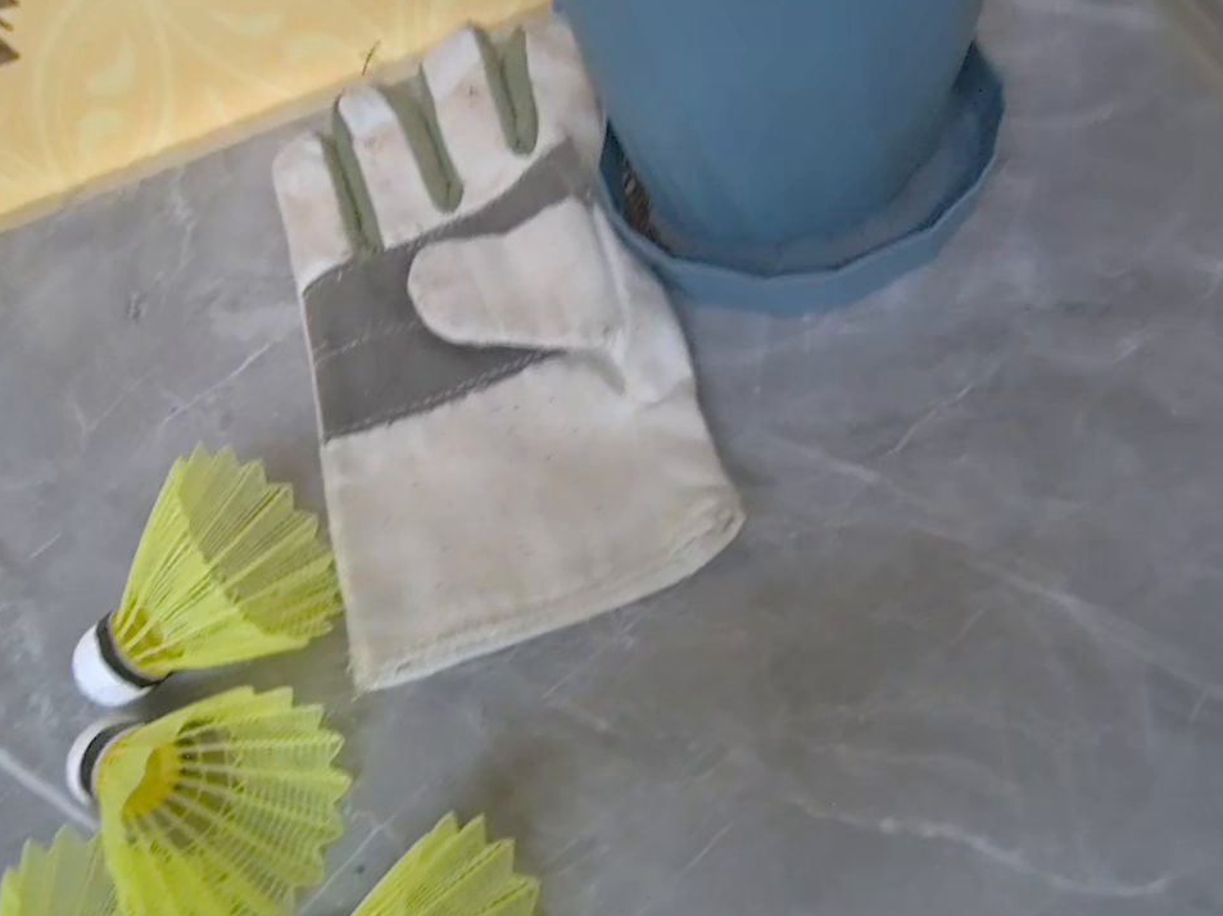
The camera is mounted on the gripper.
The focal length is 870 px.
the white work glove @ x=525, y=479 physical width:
12.7 cm
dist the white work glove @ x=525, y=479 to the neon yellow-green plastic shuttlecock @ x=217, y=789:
12.9 cm
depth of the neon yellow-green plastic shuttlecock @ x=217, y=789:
25.9 cm
